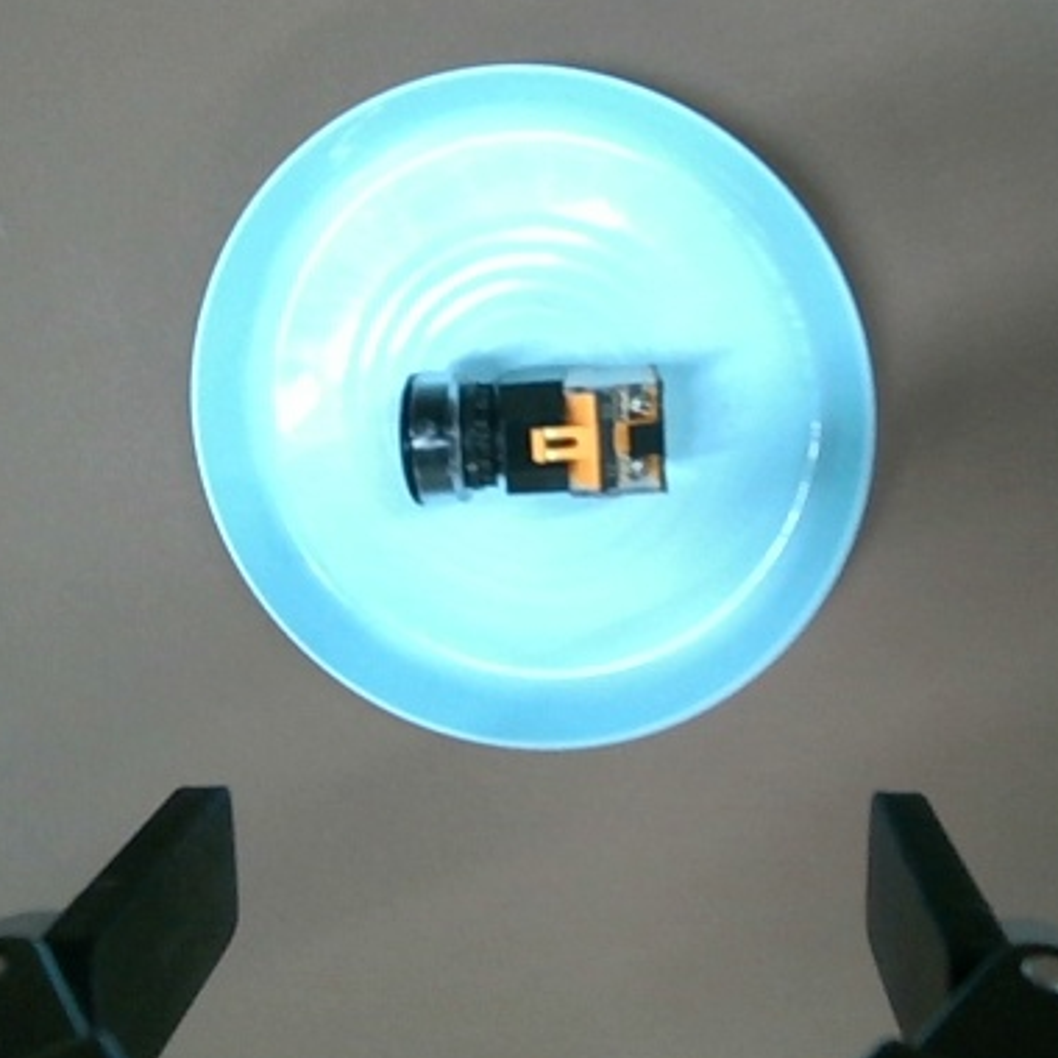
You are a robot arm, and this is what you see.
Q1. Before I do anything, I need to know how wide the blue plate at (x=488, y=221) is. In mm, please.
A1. 183 mm

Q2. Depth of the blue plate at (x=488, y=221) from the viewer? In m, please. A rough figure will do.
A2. 0.29 m

